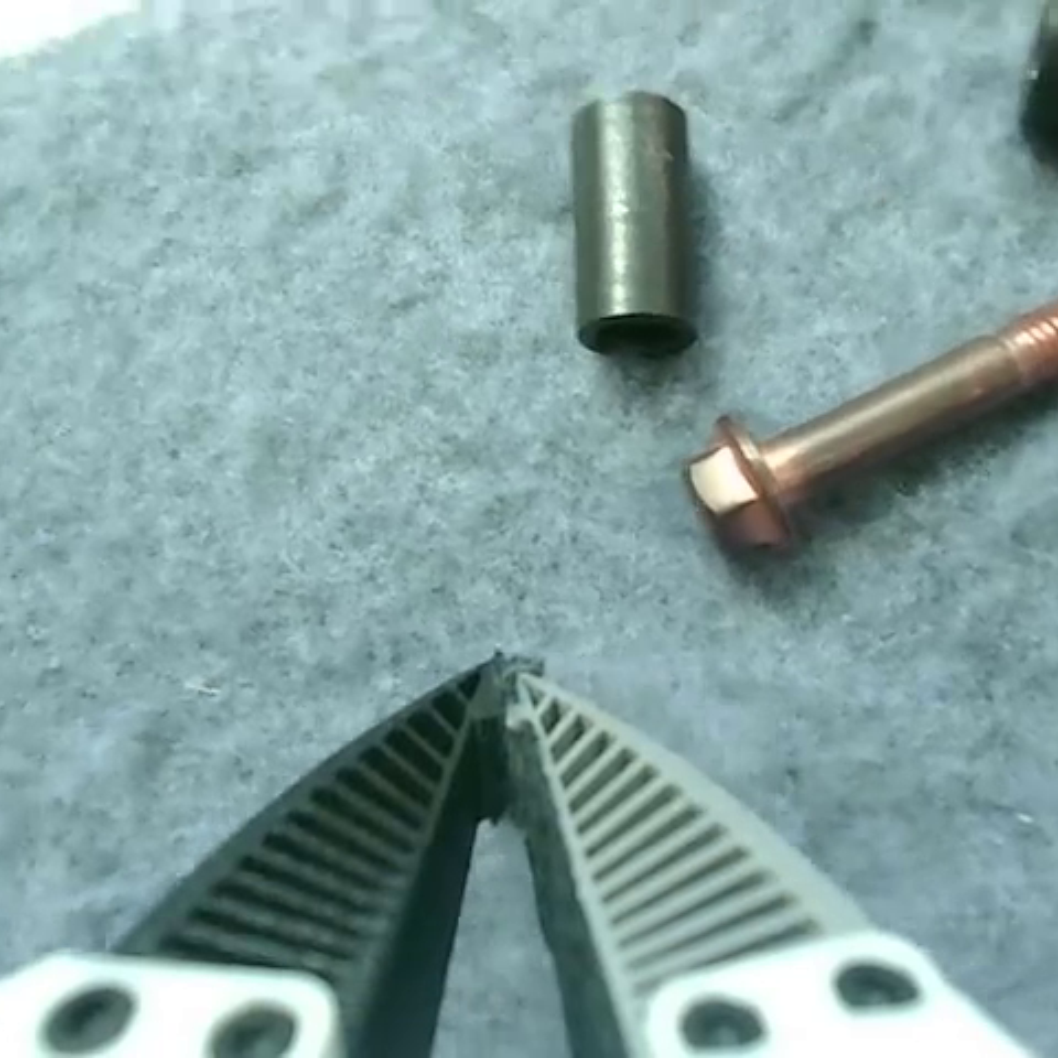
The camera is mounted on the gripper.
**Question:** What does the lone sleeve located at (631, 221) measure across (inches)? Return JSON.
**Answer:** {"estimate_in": 0.7}

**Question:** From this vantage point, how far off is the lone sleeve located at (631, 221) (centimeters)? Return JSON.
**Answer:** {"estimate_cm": 13.9}

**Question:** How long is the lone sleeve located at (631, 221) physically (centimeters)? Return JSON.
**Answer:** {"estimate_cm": 3.6}

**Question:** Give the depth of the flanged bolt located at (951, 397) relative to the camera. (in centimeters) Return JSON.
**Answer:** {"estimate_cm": 13.2}

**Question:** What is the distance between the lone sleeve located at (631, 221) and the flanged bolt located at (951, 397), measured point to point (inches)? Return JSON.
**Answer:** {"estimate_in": 1.9}

